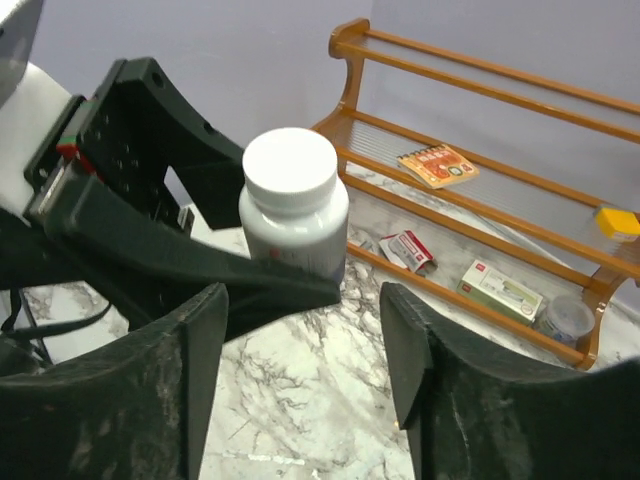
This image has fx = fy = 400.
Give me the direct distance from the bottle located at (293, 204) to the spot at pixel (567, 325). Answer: 53.2 cm
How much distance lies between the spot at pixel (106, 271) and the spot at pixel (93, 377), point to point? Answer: 8.1 cm
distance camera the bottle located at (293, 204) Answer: 15.4 cm
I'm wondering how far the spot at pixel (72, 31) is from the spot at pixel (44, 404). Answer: 59.1 cm
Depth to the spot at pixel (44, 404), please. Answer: 4.9 cm
